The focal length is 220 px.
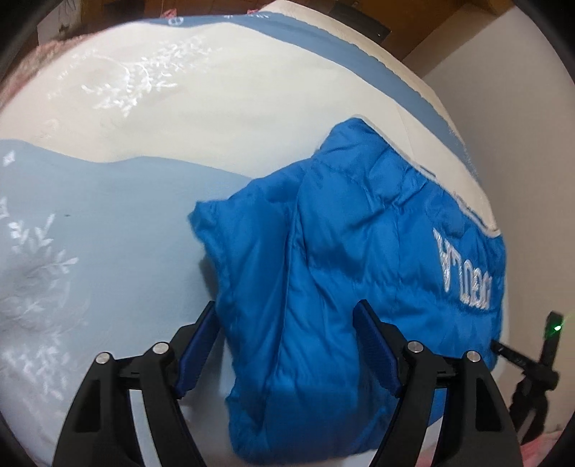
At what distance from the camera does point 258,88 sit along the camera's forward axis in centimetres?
20.1

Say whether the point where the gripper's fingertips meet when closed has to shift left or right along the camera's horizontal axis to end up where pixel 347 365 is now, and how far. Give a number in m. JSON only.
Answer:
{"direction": "right", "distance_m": 0.029}

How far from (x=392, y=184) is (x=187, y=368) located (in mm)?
168

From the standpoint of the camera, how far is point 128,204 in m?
0.125

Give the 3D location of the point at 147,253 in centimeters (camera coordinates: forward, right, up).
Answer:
(12.2, -9.1, -0.6)

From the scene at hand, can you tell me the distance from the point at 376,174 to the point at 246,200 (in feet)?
0.313

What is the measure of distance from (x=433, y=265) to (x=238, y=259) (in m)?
0.129

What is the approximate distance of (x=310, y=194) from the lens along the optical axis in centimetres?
12.3

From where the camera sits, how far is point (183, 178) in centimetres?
14.5

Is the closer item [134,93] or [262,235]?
[262,235]

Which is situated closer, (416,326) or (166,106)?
(416,326)

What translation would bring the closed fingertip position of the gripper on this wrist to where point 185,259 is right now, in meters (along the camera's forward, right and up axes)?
(0.001, -0.065, 0.026)

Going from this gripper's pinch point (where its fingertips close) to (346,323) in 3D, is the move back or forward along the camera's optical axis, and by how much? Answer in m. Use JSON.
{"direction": "back", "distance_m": 0.025}

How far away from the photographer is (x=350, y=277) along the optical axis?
0.117 m

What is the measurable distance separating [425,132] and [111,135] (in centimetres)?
55.9

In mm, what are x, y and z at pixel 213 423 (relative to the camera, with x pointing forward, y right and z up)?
(103, -48, -116)

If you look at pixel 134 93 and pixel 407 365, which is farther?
pixel 134 93

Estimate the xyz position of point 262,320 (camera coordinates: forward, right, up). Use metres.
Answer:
(0.089, -0.011, -0.032)

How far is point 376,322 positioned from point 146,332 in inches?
5.11

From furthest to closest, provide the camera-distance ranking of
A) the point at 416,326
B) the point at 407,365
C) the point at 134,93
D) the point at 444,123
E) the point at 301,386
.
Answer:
the point at 444,123
the point at 134,93
the point at 416,326
the point at 301,386
the point at 407,365

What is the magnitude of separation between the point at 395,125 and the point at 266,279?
0.364 meters

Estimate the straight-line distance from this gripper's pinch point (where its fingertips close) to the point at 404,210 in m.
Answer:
0.105

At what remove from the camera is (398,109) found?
0.353 metres

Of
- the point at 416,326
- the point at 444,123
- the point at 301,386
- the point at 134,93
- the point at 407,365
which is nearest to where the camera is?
the point at 407,365

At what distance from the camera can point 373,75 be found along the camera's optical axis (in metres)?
0.374

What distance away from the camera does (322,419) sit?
8.0 cm

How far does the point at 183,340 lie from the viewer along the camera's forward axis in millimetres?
76
